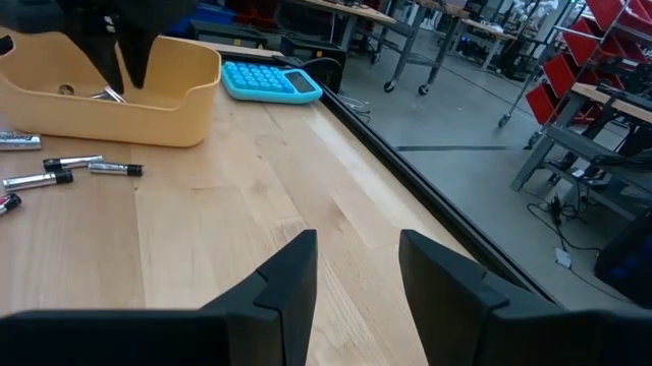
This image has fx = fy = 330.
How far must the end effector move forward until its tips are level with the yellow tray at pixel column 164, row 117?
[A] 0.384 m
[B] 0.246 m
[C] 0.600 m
B
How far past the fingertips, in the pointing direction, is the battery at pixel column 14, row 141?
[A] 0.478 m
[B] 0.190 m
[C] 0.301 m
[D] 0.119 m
B
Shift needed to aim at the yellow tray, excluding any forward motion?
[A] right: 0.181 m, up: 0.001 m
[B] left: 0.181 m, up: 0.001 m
B
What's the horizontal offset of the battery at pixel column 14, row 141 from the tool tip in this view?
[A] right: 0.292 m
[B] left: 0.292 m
B
